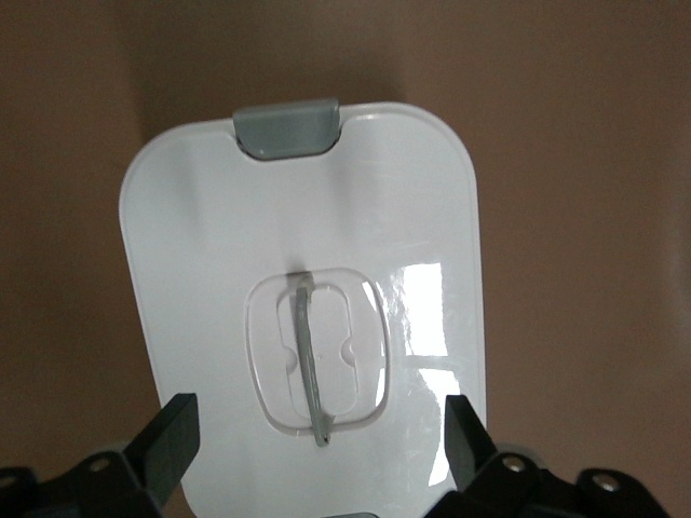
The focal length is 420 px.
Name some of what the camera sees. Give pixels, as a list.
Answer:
- thin grey handle (308, 357)

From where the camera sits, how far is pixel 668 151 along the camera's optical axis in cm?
41.2

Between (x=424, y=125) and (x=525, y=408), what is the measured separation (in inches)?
13.76

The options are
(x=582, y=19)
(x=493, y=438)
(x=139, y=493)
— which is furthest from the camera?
(x=493, y=438)

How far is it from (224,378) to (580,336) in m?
0.372

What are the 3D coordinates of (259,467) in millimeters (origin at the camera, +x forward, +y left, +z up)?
(301, 65, -148)

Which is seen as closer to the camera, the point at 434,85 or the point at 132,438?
the point at 434,85

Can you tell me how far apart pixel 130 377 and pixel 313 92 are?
1.143 feet

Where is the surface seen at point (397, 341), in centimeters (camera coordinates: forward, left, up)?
(28.6, -3.4, -5.3)

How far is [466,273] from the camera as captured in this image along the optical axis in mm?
284

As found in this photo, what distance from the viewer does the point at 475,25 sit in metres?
0.382

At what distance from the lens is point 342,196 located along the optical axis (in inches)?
10.85

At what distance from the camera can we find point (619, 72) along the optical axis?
1.290 ft

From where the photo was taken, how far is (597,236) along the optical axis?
0.427 meters

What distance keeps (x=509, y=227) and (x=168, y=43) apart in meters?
0.368

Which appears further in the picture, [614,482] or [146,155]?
[146,155]

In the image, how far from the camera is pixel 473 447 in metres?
0.116

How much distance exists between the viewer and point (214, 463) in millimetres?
302
